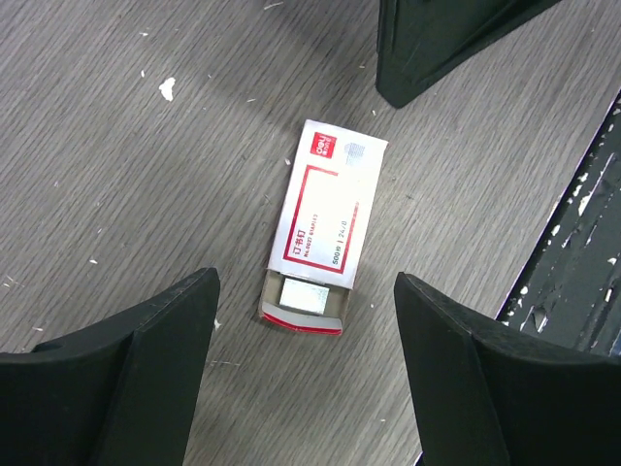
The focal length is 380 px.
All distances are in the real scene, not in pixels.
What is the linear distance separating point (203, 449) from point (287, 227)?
0.102 m

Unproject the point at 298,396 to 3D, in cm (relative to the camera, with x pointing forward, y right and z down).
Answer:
(17.0, -0.5, 7.3)

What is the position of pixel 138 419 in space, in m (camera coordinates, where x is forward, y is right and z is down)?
(0.081, -0.037, 0.040)

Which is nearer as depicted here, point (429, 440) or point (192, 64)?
point (429, 440)

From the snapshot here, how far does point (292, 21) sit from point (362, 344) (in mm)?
157

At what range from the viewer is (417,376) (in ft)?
0.390

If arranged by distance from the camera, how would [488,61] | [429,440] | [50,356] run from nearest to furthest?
1. [50,356]
2. [429,440]
3. [488,61]

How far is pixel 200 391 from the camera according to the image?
164mm

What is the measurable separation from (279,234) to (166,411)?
0.271 feet

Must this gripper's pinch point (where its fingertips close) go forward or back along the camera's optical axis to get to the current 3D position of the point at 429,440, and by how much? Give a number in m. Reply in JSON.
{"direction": "back", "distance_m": 0.042}

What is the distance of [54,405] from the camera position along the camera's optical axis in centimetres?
5.5

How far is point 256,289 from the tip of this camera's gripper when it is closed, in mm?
32

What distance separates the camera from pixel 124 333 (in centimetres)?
8.2

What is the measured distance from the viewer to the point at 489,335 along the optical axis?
3.29 inches

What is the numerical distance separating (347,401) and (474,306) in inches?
3.03

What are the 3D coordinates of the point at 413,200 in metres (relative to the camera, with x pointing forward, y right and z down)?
(0.185, 0.050, -0.017)

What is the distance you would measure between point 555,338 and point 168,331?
18.8 centimetres

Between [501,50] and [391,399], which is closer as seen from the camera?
[391,399]

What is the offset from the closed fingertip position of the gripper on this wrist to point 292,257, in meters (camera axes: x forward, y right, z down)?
(0.011, -0.005, -0.007)

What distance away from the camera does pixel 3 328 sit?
0.505 feet

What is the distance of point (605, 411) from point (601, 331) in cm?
18.6

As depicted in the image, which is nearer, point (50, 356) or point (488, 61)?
point (50, 356)

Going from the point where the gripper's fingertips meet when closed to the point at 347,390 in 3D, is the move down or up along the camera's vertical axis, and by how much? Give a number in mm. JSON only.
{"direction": "down", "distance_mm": 55}

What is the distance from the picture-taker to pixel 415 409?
121 millimetres

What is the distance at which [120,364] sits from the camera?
0.073m

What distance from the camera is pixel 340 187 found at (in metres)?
0.167

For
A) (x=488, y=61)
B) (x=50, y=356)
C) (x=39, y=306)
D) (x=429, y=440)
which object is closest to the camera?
(x=50, y=356)
